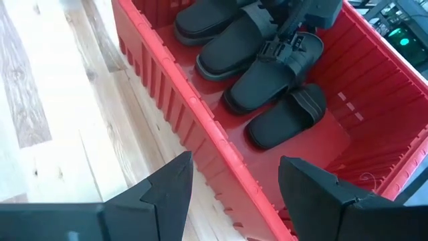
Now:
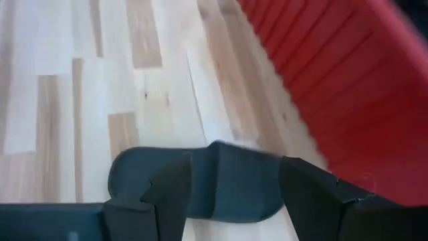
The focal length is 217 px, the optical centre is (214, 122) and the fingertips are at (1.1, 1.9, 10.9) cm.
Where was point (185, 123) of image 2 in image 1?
[80, 188]
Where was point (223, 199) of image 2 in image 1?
out of view
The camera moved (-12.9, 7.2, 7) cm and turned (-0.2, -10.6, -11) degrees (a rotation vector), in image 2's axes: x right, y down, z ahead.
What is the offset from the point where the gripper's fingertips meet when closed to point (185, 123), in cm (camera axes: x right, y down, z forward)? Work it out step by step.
Same point in image 1: (80, 188)
Lens distortion: small
Without the rotation = (80, 188) rotated by (0.2, 10.6, 11) degrees = (121, 160)
Shift in x = 121 − 185 = -64 px
Pixels from centre = 121 − 214 = -93 px
Depth = (focal length × move right − pixels from centre × move ahead) ÷ shift = (217 × (-12.9) − (-93) × 7) ÷ (-64) = (-2799.3 − (-651)) ÷ (-64) = -2148.3 ÷ (-64) = 33.6 cm
Right of the camera = (x − centre x) × depth ÷ focal length = (185 − 214) × 33.6 ÷ 217 = -4.5 cm
Down from the camera = (y − centre y) × depth ÷ focal length = (123 − 122) × 33.6 ÷ 217 = 0.2 cm
From the fingertips = (right, down, depth) − fingertips = (-4.5, 0.2, 33.6) − (1.1, 1.9, 10.9) = (-5.6, -1.7, 22.7) cm
Between the fingers? no
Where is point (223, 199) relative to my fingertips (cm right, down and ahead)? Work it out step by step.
Same point in image 1: out of view, so can't triangulate
Estimated depth ≈ 24.9 cm
Right of the camera = (x − centre x) × depth ÷ focal length = (223 − 214) × 24.9 ÷ 217 = 1.0 cm
Down from the camera = (y − centre y) × depth ÷ focal length = (199 − 122) × 24.9 ÷ 217 = 8.8 cm
From the fingertips = (right, down, depth) − fingertips = (1.0, 8.8, 24.9) − (1.1, 1.9, 10.9) = (-0.1, 6.9, 14.0) cm
Between the fingers? no
